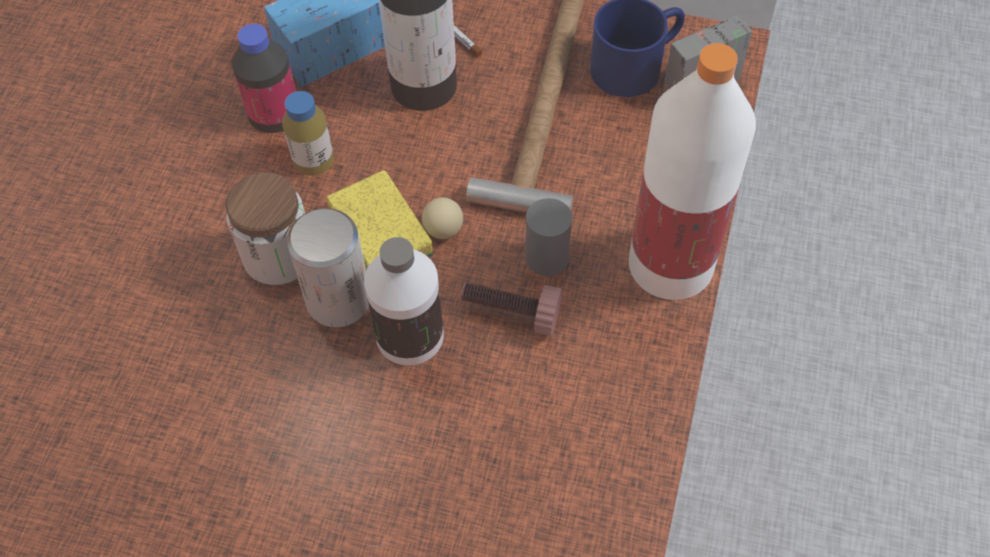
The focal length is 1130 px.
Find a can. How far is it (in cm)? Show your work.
Position in the image: (329, 266)
Edges: (298, 277), (363, 257)
Size in the image = √((363 − 298)² + (277 − 257)²) = 68 px
Actual size ≈ 6.3 cm
Distance from the camera = focal length × actual size ÷ size in the image = 1130 × 6.3 ÷ 68 = 104.7 cm
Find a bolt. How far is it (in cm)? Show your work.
Position in the image: (520, 304)
Edges: (463, 290), (557, 312)
Size in the image = √((557 − 463)² + (312 − 290)²) = 97 px
Actual size ≈ 9.9 cm
Distance from the camera = focal length × actual size ÷ size in the image = 1130 × 9.9 ÷ 97 = 115.3 cm
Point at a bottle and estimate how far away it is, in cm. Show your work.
Position in the image: (404, 303)
Edges: (369, 308), (439, 293)
Size in the image = √((439 − 369)² + (308 − 293)²) = 72 px
Actual size ≈ 6.6 cm
Distance from the camera = focal length × actual size ÷ size in the image = 1130 × 6.6 ÷ 72 = 103.6 cm
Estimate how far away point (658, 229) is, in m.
1.056
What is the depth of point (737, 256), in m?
2.040
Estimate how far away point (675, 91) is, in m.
0.950
